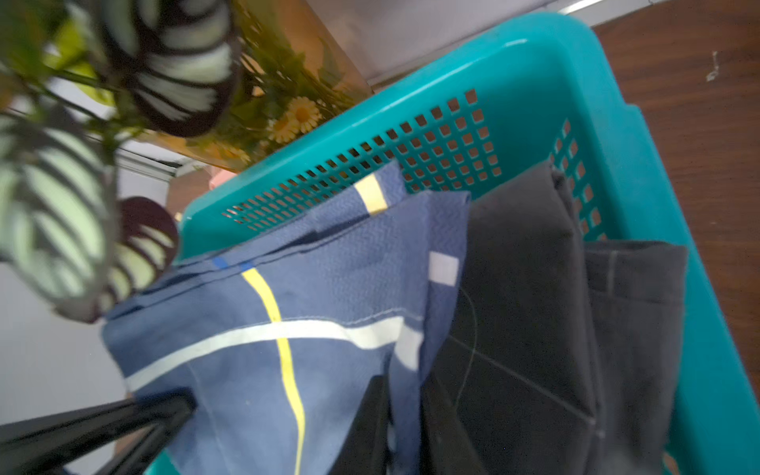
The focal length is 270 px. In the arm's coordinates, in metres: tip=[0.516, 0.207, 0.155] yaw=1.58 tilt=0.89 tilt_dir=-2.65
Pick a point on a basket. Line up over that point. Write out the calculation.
Basket: pixel (518, 101)
Spot straight below the gripper: (417, 377)
Gap right in the image ≈ 0.055 m
Gap up in the image ≈ 0.128 m
Image right, in the arm's axes = (cos(yaw), sin(yaw)) = (cos(1.58), sin(1.58)) = (-0.009, 1.000)
Image up, in the arm's axes = (-sin(yaw), cos(yaw)) = (-1.000, -0.009)
Move = gap right · image right + gap up · image up = 0.055 · (-0.009, 1.000) + 0.128 · (-1.000, -0.009) = (-0.128, 0.054) m
Goal = tip + move = (0.516, 0.207) + (-0.128, 0.054) = (0.388, 0.261) m
Length of the move = √((-0.128)² + 0.054²) = 0.139 m
Lined up already (within 0.02 m)? 0.139 ≥ 0.02, so no
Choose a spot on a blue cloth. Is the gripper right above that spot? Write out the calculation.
Blue cloth: pixel (273, 322)
Spot straight below the gripper: (417, 377)
Gap right in the image ≈ -0.075 m
Gap up in the image ≈ 0.022 m
Image right, in the arm's axes = (cos(yaw), sin(yaw)) = (cos(1.58), sin(1.58)) = (-0.009, 1.000)
Image up, in the arm's axes = (-sin(yaw), cos(yaw)) = (-1.000, -0.009)
Move = gap right · image right + gap up · image up = -0.075 · (-0.009, 1.000) + 0.022 · (-1.000, -0.009) = (-0.021, -0.075) m
Goal = tip + move = (0.516, 0.207) + (-0.021, -0.075) = (0.495, 0.132) m
Length of the move = √((-0.021)² + (-0.075)²) = 0.078 m
Lined up (within 0.02 m)? 0.078 ≥ 0.02, so no
